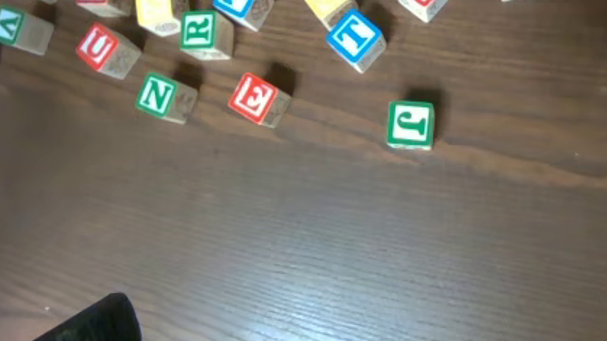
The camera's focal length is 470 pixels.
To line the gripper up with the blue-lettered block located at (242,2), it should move 9.0 cm left and 2.3 cm up.
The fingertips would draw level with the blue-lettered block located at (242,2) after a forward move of 29.4 cm.
